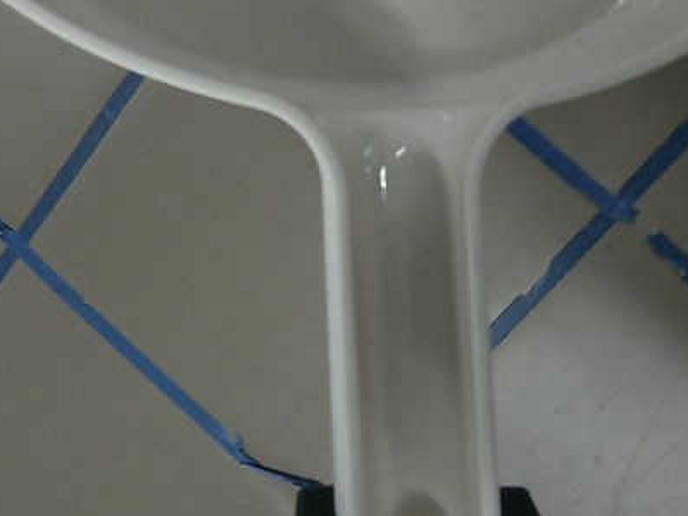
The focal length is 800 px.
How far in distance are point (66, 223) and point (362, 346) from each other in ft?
1.17

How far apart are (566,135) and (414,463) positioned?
285 millimetres

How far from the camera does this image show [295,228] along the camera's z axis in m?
0.43

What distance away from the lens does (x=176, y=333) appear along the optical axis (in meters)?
0.46

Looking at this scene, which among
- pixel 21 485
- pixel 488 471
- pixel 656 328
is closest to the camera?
pixel 488 471

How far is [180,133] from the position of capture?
43.9 cm

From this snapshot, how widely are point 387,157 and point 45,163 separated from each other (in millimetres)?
356

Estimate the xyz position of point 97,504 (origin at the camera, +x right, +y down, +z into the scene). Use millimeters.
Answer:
(-150, 151, 491)

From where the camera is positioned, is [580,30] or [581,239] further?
[581,239]

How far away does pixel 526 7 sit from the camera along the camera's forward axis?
208 millimetres

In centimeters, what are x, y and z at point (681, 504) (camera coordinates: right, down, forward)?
(17.4, 12.7, 41.2)

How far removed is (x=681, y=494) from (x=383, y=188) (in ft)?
1.10

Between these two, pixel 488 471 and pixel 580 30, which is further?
pixel 580 30

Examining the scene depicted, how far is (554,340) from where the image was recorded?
41.3 centimetres

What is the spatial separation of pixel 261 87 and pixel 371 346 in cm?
7.2

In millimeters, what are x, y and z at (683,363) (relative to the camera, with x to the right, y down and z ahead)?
(170, 53, 400)

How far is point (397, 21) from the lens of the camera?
20.9 cm

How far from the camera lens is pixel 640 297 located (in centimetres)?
40.0

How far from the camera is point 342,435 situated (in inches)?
5.68

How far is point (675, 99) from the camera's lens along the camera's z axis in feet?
1.25

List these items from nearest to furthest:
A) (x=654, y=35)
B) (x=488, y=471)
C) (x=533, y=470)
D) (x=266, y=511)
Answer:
1. (x=488, y=471)
2. (x=654, y=35)
3. (x=533, y=470)
4. (x=266, y=511)

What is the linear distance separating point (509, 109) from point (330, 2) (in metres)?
0.08

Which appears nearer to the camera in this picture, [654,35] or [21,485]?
[654,35]
